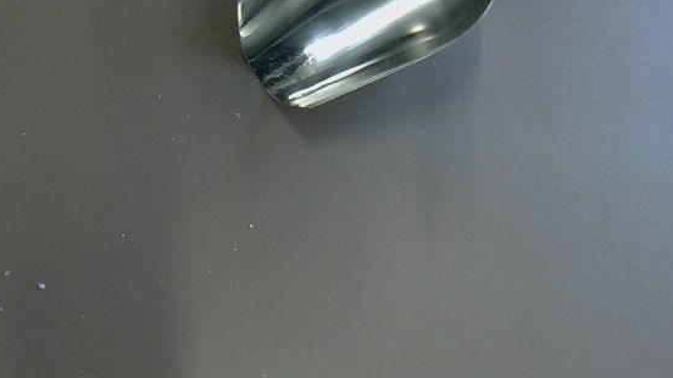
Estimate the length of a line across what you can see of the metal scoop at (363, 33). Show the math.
Real span ≈ 12.0 cm
Edge pixels: (238, 33), (462, 33)
Apparent span = 462 - 238 = 224 px
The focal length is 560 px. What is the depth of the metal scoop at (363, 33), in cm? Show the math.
Depth = focal length · real span / apparent span = 560 · 12.0 / 224 = 30.0 cm
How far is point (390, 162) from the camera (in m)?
0.329
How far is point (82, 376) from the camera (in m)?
0.314
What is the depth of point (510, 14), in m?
0.335
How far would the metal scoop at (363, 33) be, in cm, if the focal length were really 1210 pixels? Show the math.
Depth = focal length · real span / apparent span = 1210 · 12.0 / 224 = 64.8 cm
